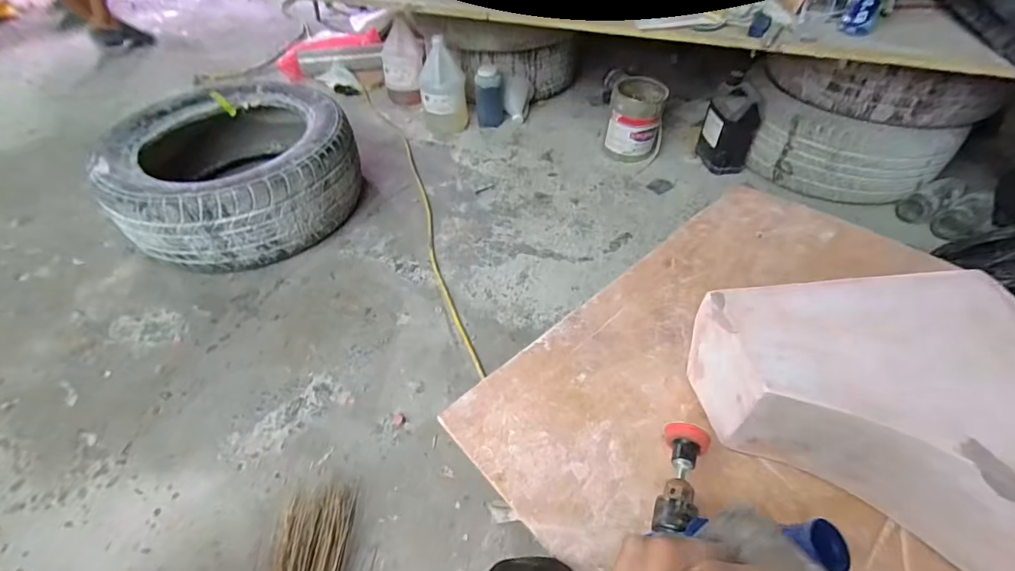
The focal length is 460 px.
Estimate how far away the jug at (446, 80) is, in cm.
158.5
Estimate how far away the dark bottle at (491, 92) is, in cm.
162.3
